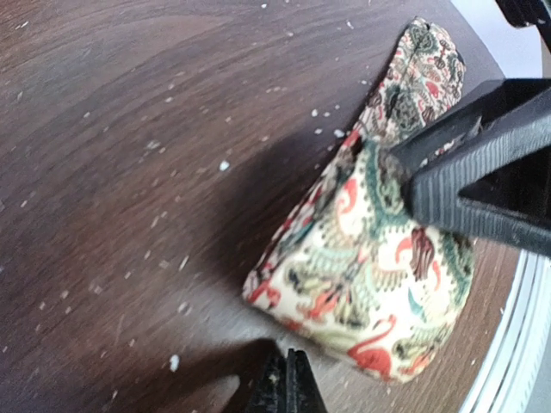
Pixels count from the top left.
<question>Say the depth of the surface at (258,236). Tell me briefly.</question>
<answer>It's roughly 106mm from the lens.</answer>
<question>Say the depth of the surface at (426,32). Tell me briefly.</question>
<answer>It's roughly 219mm from the lens.</answer>
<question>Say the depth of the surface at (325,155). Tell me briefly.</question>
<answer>It's roughly 129mm from the lens.</answer>
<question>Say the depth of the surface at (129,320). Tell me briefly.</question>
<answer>It's roughly 79mm from the lens.</answer>
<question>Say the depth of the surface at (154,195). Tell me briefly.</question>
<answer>It's roughly 92mm from the lens.</answer>
